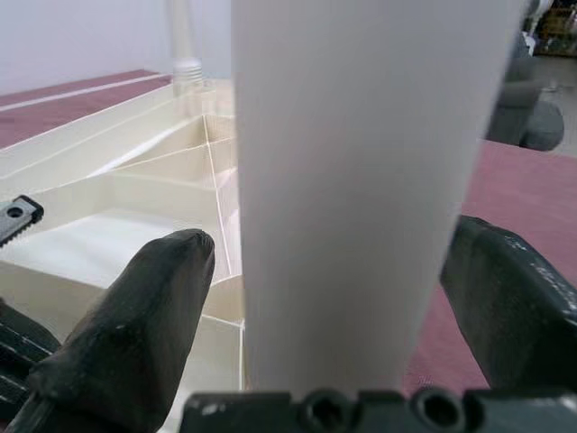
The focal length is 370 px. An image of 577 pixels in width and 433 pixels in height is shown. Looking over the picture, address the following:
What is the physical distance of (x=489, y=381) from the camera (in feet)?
0.244

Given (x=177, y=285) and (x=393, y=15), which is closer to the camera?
(x=393, y=15)

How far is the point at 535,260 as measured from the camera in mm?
70

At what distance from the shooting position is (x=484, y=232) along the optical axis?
80 mm

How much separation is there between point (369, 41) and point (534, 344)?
0.185 feet

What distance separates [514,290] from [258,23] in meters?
0.064

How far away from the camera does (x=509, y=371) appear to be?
0.068 metres

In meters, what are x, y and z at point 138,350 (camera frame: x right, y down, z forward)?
(-0.025, 0.022, 0.060)

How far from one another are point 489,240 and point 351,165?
0.041 m

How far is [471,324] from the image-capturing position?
8.0 cm

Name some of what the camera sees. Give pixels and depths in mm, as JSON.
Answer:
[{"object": "leg", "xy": [361, 180], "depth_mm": 59}]

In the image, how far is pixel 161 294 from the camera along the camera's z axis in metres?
0.067

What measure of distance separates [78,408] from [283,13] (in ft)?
0.218

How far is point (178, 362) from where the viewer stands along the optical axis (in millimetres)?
73

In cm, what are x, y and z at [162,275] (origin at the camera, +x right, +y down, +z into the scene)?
(-2.4, 1.2, 7.0)

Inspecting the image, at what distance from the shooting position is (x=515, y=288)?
67 millimetres
